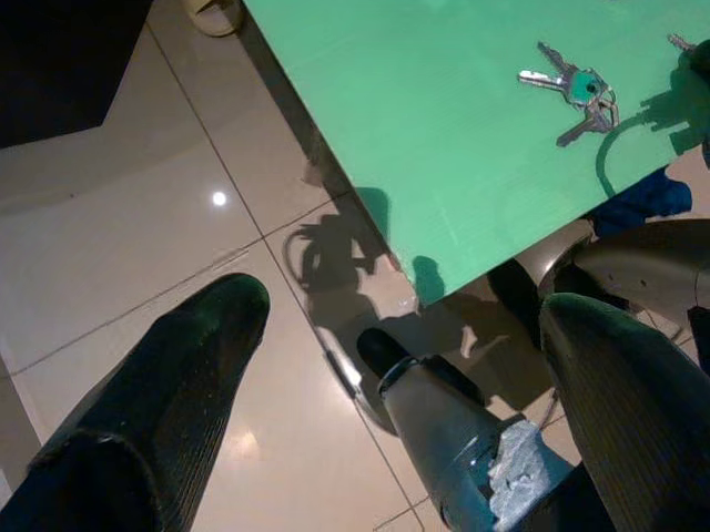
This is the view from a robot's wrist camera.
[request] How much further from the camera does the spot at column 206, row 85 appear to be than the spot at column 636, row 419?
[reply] 75.4cm
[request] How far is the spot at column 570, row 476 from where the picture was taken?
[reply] 24.3cm
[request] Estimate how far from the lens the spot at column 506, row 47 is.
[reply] 28.0cm
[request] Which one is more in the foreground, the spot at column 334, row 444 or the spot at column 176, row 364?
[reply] the spot at column 176, row 364
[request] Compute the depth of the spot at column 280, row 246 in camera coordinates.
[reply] 78.0cm
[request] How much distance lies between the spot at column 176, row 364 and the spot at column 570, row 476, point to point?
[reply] 24.4cm
